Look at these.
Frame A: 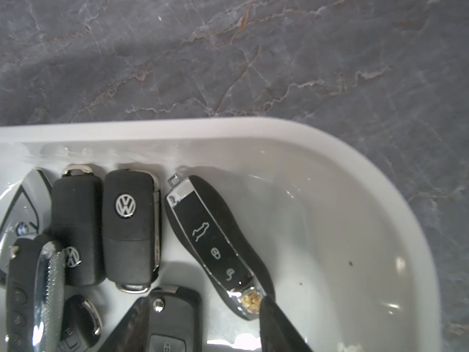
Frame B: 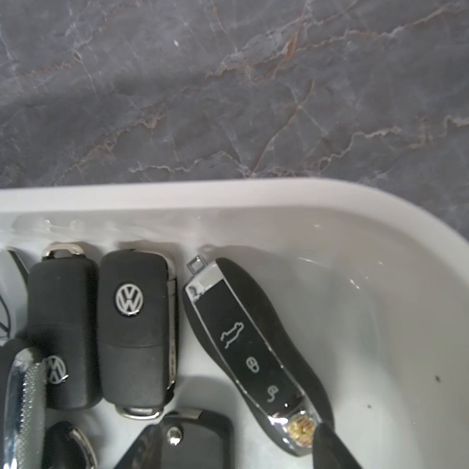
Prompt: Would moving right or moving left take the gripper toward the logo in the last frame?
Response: Left.

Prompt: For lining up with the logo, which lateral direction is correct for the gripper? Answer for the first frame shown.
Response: Left.

